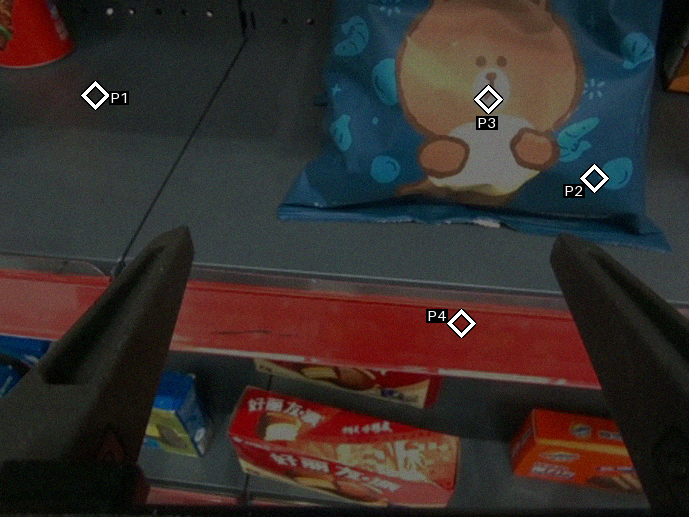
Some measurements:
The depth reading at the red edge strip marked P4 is 0.222m.
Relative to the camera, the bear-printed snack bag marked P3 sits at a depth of 0.203m.
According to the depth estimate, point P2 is 0.219m from the camera.
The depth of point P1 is 0.342m.
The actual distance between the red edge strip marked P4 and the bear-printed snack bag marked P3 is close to 0.102m.
